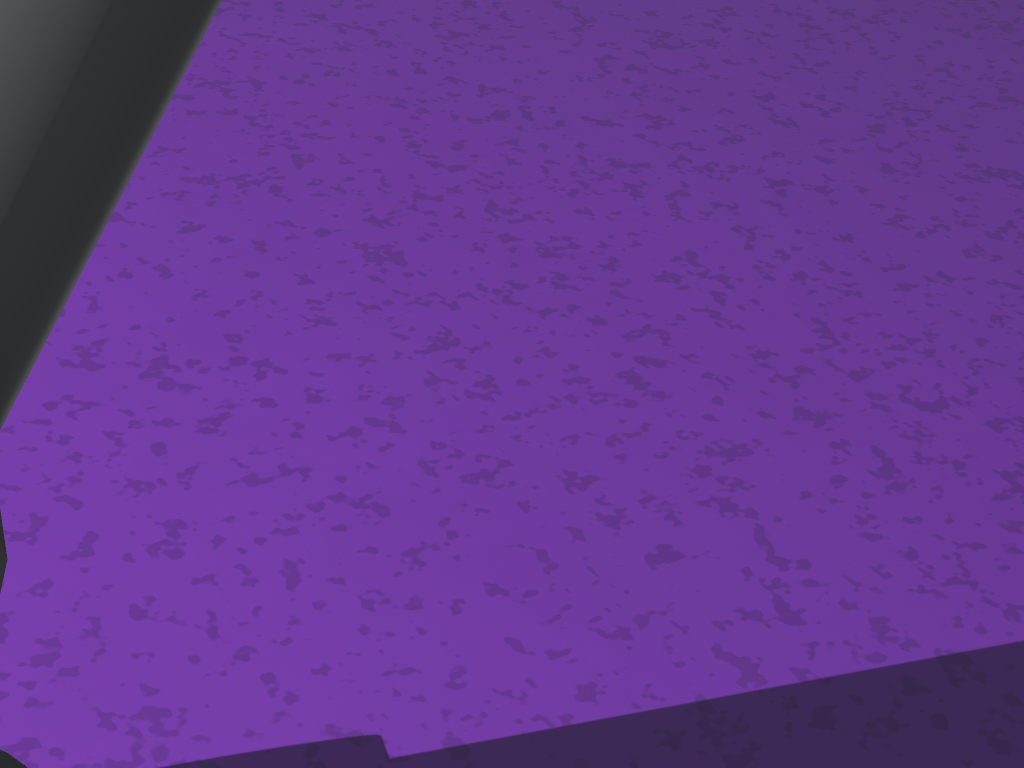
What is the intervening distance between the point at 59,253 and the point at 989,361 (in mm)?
511

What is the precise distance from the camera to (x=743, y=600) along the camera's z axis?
2.160 ft

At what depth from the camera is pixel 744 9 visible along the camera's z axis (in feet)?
3.746

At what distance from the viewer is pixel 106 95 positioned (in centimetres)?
37.6

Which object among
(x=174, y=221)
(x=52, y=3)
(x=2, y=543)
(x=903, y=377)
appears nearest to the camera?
(x=52, y=3)

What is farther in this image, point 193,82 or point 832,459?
point 193,82

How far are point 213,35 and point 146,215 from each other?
21.3cm

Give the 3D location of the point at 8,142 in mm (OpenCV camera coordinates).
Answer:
(-98, -47, 375)

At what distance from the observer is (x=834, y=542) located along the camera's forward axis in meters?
0.692

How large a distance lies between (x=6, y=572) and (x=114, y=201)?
10.50 inches

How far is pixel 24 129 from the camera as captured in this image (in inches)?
14.73

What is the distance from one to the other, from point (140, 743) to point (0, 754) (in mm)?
64

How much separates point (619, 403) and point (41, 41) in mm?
419

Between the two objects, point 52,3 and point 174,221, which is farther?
point 174,221

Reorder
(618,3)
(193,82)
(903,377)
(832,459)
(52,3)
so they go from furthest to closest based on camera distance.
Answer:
1. (618,3)
2. (193,82)
3. (903,377)
4. (832,459)
5. (52,3)

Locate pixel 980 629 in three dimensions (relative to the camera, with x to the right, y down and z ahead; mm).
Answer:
(159, 83, 656)

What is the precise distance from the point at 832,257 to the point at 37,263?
1.794 ft

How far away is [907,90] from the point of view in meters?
1.058

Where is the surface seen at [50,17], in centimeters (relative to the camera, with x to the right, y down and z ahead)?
(-8.7, -6.9, 36.5)

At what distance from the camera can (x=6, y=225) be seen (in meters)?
0.383

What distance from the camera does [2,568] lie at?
41.4 cm

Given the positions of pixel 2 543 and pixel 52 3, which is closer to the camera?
pixel 52 3

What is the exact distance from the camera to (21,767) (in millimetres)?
514
